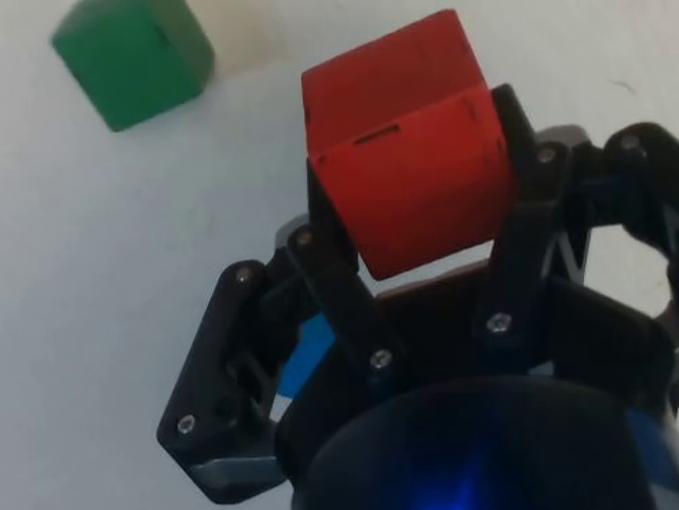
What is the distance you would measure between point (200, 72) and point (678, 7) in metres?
0.22

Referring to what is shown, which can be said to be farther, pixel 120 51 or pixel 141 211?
pixel 141 211

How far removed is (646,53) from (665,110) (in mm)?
35

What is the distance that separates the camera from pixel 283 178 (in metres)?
0.46

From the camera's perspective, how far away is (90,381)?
552mm

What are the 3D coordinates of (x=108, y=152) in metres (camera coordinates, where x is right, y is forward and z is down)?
(-0.125, 0.449, -0.055)

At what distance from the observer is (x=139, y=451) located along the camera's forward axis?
592mm

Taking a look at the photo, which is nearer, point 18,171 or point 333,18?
point 333,18

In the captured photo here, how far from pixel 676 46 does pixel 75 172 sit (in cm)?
31.4

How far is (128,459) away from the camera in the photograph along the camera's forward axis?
598 millimetres

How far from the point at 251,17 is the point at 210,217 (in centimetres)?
11.9

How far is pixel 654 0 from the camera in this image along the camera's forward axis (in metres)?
0.40

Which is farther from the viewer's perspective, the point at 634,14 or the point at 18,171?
the point at 18,171

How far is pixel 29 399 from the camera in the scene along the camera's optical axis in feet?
1.85

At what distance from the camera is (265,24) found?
406 millimetres

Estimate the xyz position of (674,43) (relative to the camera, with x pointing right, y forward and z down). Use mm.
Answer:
(159, 411, -101)

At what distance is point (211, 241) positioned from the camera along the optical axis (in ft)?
1.58

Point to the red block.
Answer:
(408, 160)
